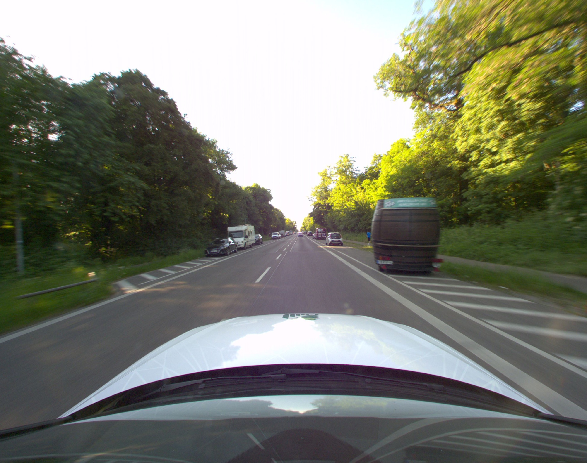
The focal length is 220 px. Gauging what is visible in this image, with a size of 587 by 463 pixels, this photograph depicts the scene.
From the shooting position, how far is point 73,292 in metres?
5.84

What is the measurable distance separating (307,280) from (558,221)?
37.7ft

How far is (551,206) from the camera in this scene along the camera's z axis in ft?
31.7

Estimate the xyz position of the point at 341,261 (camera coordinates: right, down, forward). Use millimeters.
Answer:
(2231, 1552, 11104)

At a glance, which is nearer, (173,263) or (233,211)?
(173,263)

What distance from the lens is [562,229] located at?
9.35 meters

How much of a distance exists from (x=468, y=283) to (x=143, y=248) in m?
21.3

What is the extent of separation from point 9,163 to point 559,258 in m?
22.2

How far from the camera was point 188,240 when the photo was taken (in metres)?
23.2

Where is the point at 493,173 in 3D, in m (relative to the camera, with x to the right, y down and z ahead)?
(13.30, -3.78, 14.89)

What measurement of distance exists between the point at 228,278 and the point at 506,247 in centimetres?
1227

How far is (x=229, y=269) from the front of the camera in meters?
9.81

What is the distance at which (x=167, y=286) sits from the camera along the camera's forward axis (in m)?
7.04

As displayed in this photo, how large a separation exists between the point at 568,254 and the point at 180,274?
48.5ft

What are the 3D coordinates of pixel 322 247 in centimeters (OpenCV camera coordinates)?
(232, 164, 2061)

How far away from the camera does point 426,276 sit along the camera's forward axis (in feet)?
24.4

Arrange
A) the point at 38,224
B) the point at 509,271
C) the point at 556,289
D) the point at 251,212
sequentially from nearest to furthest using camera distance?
the point at 556,289 < the point at 509,271 < the point at 38,224 < the point at 251,212

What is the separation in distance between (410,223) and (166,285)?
8258mm

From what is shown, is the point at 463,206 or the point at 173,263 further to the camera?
the point at 463,206

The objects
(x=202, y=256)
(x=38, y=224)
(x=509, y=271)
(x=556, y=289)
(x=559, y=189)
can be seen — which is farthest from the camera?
(x=202, y=256)

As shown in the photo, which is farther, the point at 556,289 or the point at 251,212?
the point at 251,212

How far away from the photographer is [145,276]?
31.2ft

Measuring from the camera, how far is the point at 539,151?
24.1ft
